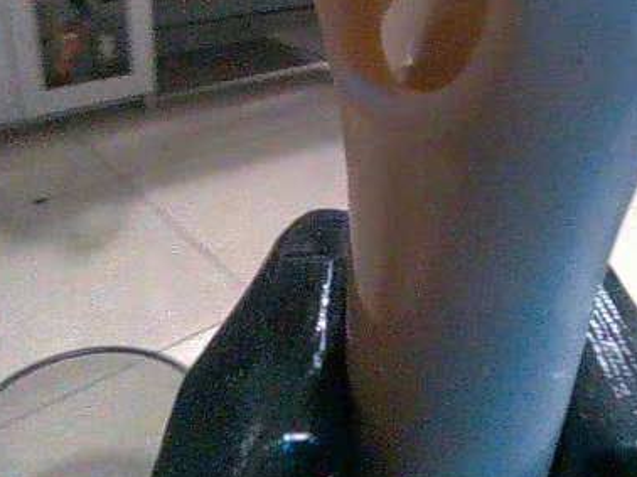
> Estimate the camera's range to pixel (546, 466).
6.2 centimetres
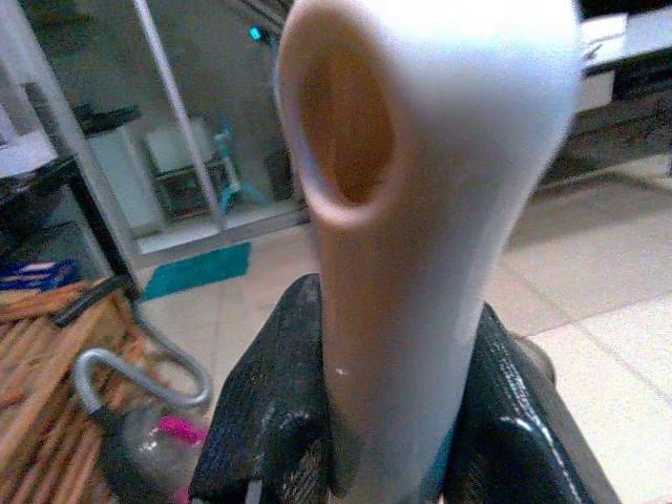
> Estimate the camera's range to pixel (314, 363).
6.1 centimetres
